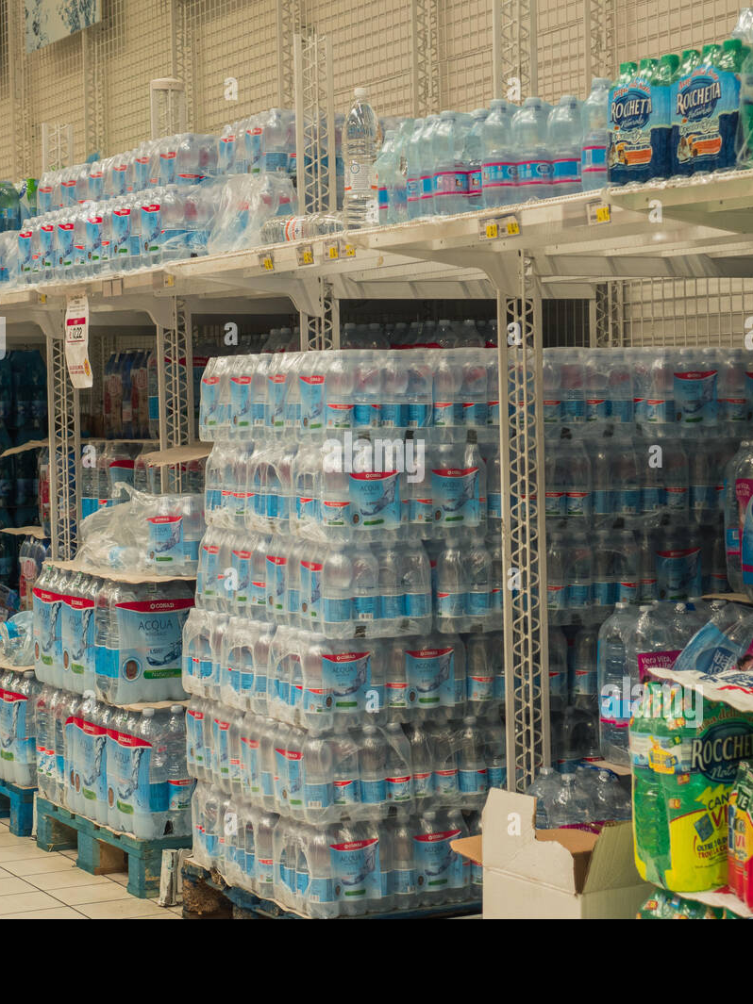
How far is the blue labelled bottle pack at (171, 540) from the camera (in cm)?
659.8
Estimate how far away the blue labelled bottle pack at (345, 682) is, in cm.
519.9
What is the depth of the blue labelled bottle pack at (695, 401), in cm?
563.3
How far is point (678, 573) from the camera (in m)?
5.59
